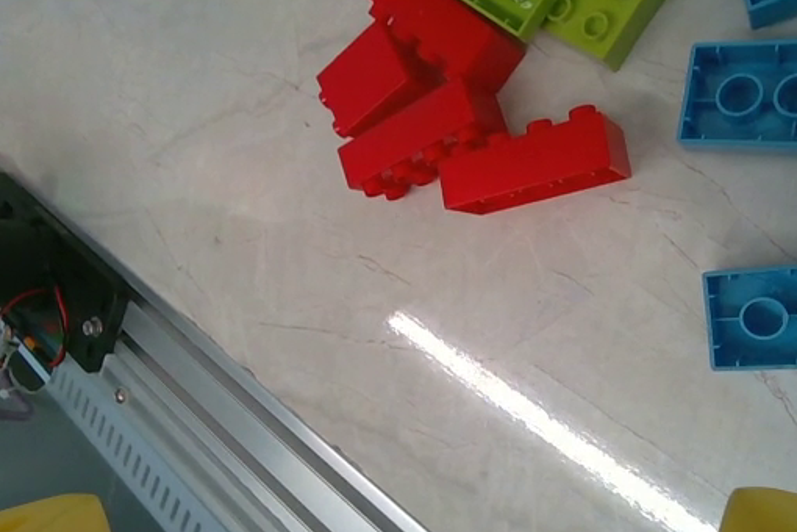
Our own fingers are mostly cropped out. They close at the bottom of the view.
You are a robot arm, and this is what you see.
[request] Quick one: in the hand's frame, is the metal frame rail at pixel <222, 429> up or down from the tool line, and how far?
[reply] down 15.5 cm
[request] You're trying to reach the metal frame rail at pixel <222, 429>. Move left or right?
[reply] left
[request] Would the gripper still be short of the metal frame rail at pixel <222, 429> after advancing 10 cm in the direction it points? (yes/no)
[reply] yes
